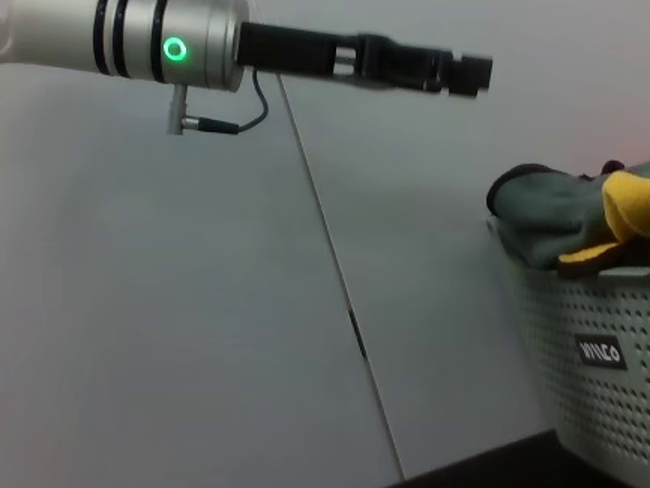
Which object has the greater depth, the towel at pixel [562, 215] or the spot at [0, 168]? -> spot at [0, 168]
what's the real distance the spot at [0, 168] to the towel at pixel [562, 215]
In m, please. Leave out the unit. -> 0.409
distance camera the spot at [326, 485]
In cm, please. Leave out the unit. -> 72.7
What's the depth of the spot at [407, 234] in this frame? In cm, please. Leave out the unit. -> 73.9
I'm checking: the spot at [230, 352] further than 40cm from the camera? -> Yes.
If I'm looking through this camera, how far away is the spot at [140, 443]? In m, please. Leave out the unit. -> 0.702
